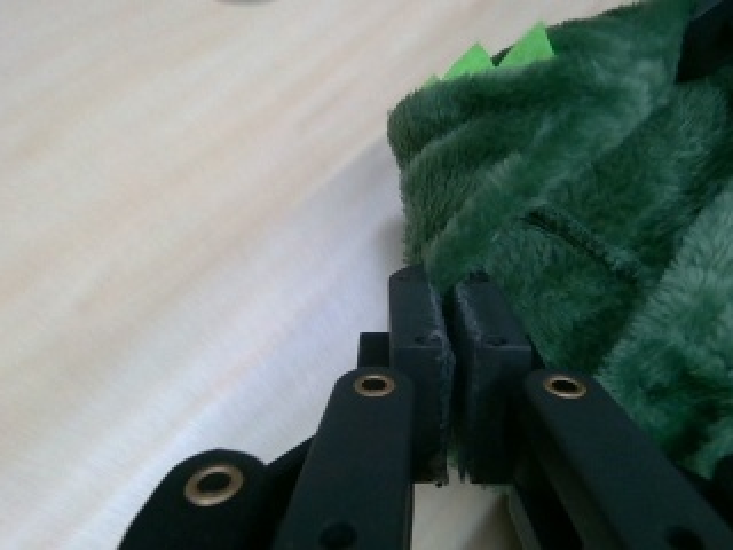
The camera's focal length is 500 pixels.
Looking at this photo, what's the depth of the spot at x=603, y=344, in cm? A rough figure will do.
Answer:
12 centimeters from the camera.
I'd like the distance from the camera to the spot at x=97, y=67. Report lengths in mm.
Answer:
215 millimeters.
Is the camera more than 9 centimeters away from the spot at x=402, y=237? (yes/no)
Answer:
yes
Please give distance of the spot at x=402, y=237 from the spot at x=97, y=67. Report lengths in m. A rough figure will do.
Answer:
About 0.15 meters.
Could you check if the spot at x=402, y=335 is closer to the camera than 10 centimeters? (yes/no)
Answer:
yes
